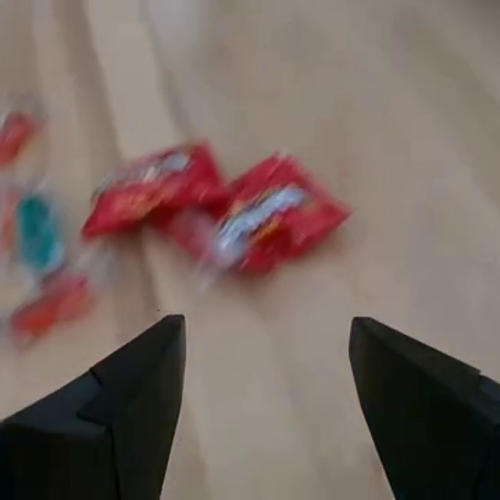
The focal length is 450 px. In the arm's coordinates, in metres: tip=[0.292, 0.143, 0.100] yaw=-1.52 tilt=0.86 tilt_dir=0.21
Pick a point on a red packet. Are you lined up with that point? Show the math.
Red packet: pixel (168, 181)
Going straight down, the gripper lands at: (296, 405)
Error right in the picture: about -0.062 m
Error up in the picture: about 0.119 m
Picture right, in the arm's axes = (cos(yaw), sin(yaw)) = (cos(-1.52), sin(-1.52)) = (0.051, -0.999)
Picture up, in the arm's axes = (-sin(yaw), cos(yaw)) = (0.999, 0.051)
Move = error right * picture right + error up * picture up = -0.062 * (0.051, -0.999) + 0.119 * (0.999, 0.051) = (0.116, 0.068) m
New position = tip + move = (0.292, 0.143) + (0.116, 0.068) = (0.408, 0.211) m
Distance to move = sqrt(0.116^2 + 0.068^2) = 0.134 m
Lined up (within 0.02 m)? 0.134 >= 0.02, so no
